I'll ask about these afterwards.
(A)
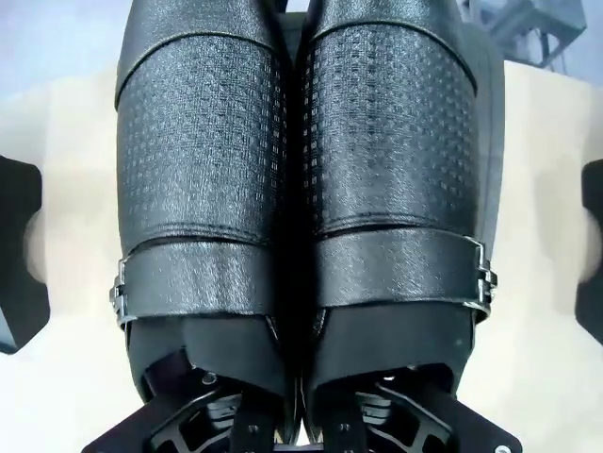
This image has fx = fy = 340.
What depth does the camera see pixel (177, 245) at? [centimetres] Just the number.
9.2
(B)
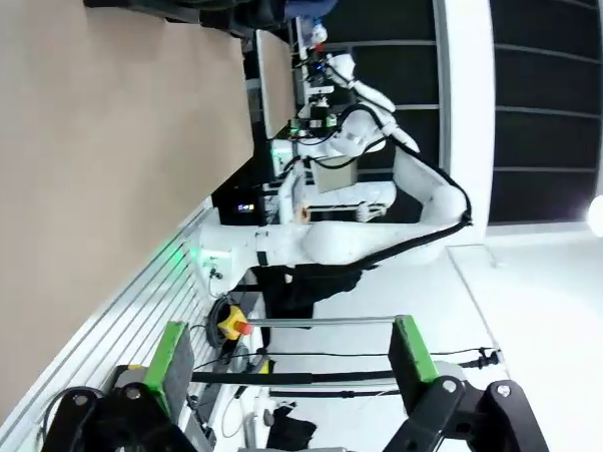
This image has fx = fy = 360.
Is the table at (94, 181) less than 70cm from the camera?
Yes.
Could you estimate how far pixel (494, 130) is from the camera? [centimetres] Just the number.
418.4
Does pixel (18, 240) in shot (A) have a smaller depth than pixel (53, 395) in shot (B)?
Yes.
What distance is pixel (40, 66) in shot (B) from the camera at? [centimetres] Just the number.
25.1
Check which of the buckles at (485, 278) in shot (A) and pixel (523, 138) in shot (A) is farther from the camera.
pixel (523, 138) in shot (A)
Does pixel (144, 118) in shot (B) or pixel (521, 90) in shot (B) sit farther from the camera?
pixel (521, 90) in shot (B)
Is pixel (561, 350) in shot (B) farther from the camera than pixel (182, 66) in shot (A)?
Yes.
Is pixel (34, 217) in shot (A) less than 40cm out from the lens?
Yes.
